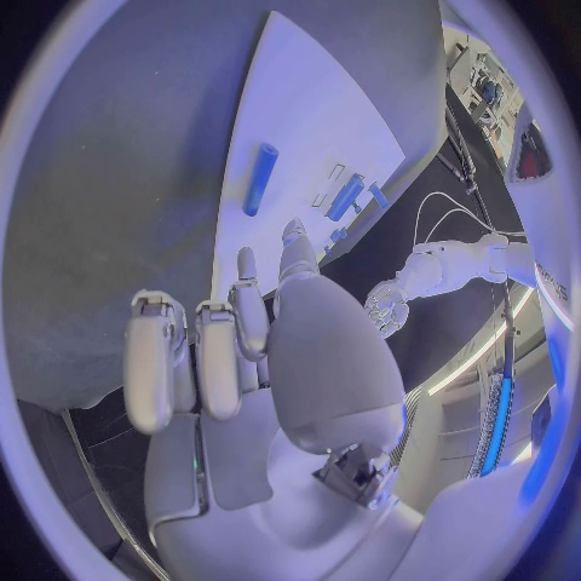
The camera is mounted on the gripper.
<question>Does pixel <272, 162> sit beyond the 4 centimetres mark from the camera?</question>
<answer>yes</answer>
<question>Does pixel <263, 184> fall at a range of less than 6 centimetres from the camera?</question>
<answer>no</answer>
<question>Give me the difference in range between pixel <401, 171> and pixel <323, 127>, the first being farther. Reply in plain English.</question>
<answer>Along the optical axis, pixel <401, 171> is offset behind pixel <323, 127> by 20.7 centimetres.</answer>
<question>Measure pixel <272, 162> to pixel <263, 184>, straight line. Reply in plain English.</question>
<answer>From pixel <272, 162> to pixel <263, 184> it is 1.6 centimetres.</answer>
<question>Pixel <187, 253> or pixel <373, 243>, farther from camera? Reply in plain English.</question>
<answer>Depth comparison of pixel <187, 253> and pixel <373, 243>: the farther is pixel <373, 243>.</answer>
<question>Is pixel <240, 196> out past 9.5 centimetres from the camera?</question>
<answer>yes</answer>
